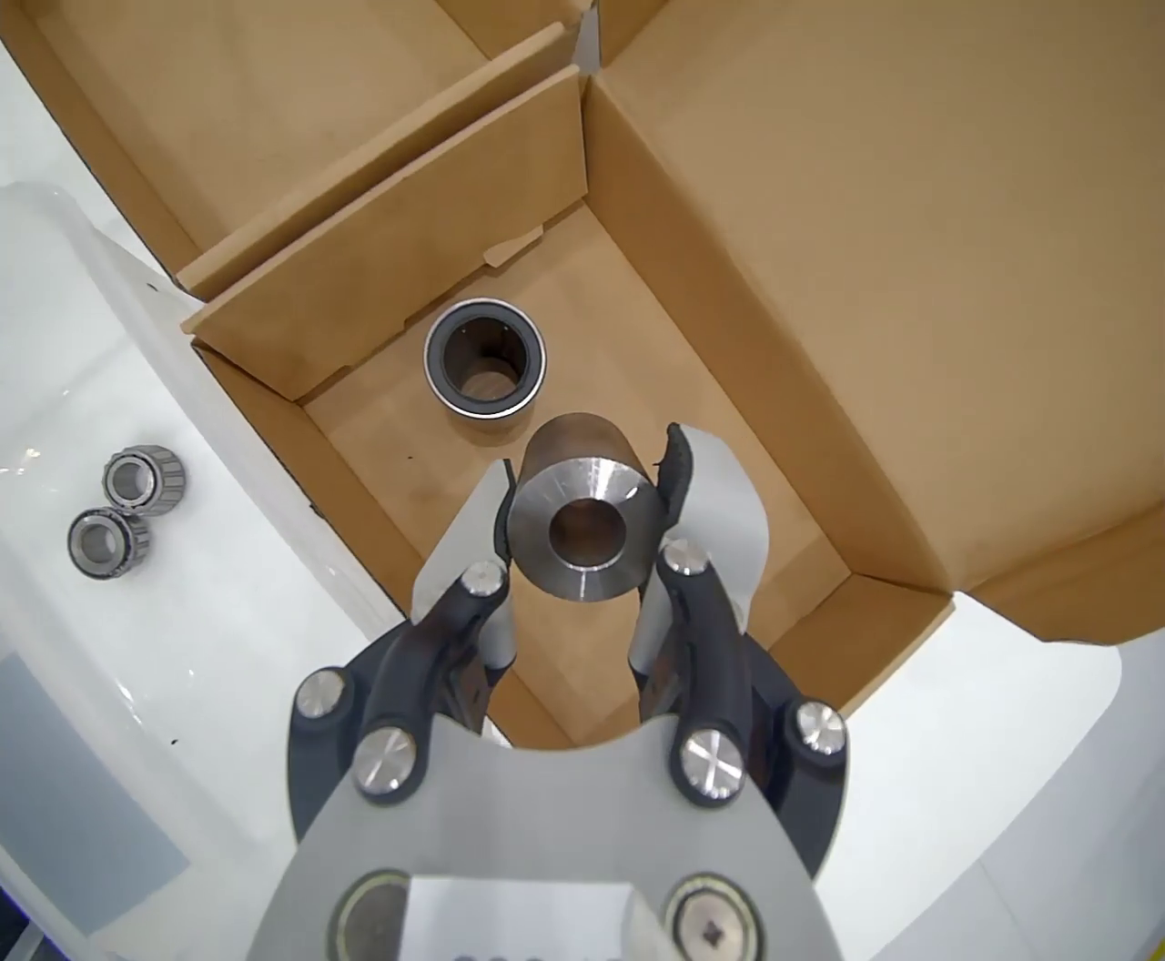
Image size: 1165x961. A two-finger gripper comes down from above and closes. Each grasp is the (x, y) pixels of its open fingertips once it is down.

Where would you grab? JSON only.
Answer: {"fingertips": [[420, 401], [561, 346]]}

